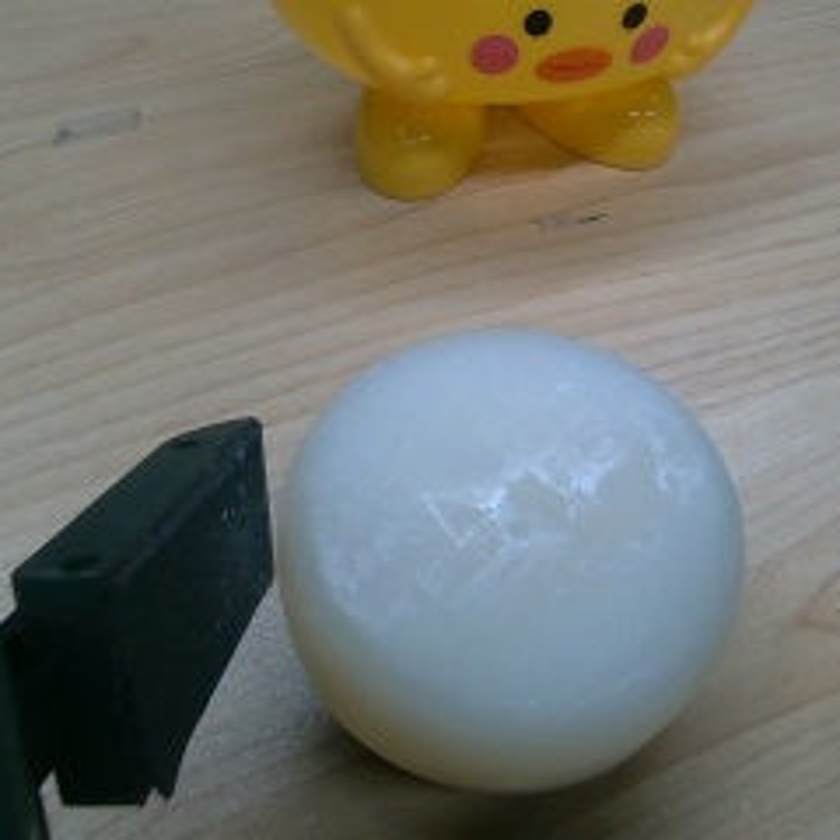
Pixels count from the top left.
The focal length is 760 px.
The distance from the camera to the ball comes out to ninety-seven millimetres.
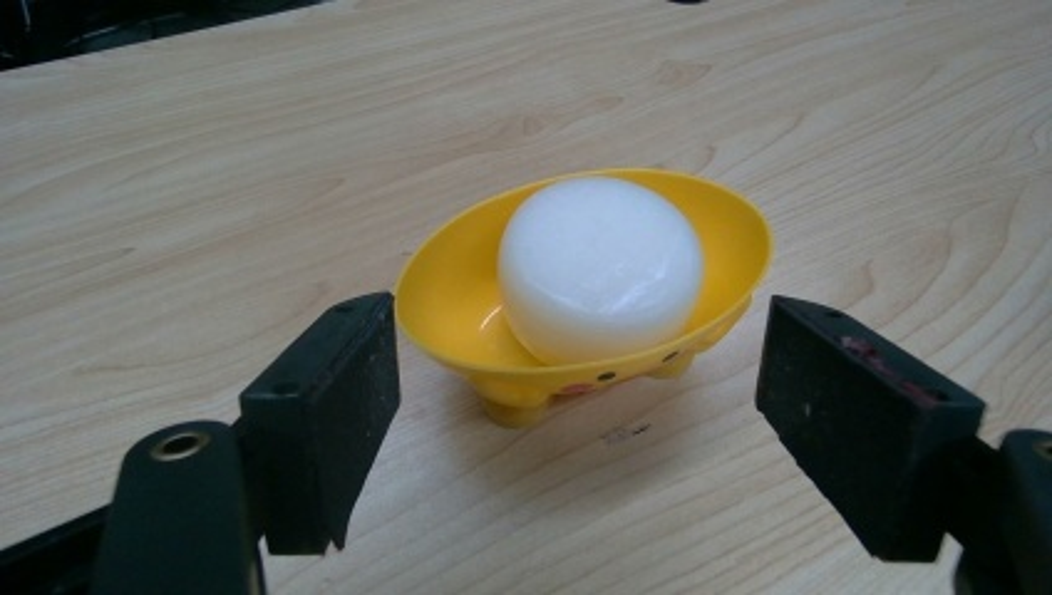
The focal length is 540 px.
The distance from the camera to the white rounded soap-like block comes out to one hundred sixty-one millimetres.
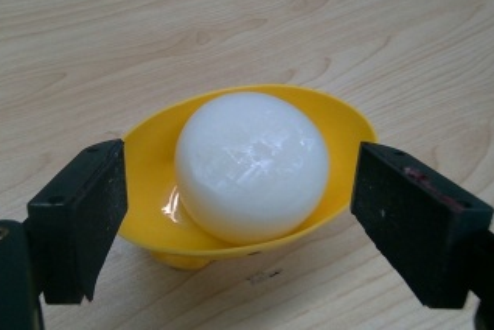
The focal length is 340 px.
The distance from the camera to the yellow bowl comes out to one hundred sixty-one millimetres.
